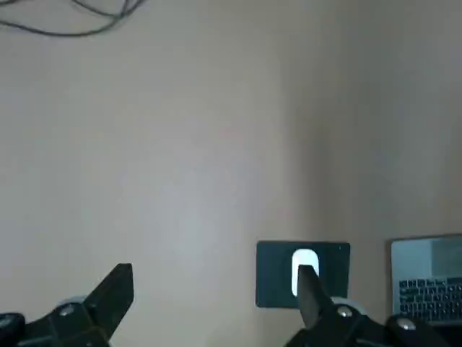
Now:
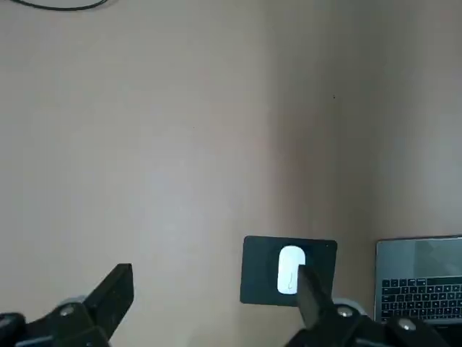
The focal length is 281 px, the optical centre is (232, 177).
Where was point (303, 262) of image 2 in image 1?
[314, 265]
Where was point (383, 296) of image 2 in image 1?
[401, 297]
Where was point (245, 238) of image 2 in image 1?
[258, 242]
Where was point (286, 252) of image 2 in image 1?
[300, 255]
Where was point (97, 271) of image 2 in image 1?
hidden
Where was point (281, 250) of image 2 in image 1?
[294, 253]
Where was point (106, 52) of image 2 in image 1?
[117, 70]
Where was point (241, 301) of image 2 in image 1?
[257, 304]
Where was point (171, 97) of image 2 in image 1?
[180, 110]
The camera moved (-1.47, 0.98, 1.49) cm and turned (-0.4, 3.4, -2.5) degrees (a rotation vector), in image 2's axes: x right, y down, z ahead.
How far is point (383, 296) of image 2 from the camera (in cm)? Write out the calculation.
Same point in image 1: (401, 297)
Lens distortion: small
Without the rotation = (401, 297) rotated by (0.4, -3.4, 2.5) degrees = (374, 298)
Shift in x = 374 - 383 = -9 px, too small to triangulate
Depth: about 63.4 cm
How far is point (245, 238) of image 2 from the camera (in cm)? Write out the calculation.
Same point in image 1: (258, 242)
Lens distortion: small
Without the rotation = (258, 242) rotated by (0.4, -3.4, 2.5) degrees = (238, 240)
Shift in x = 238 - 245 = -7 px, too small to triangulate
Depth: about 62.1 cm
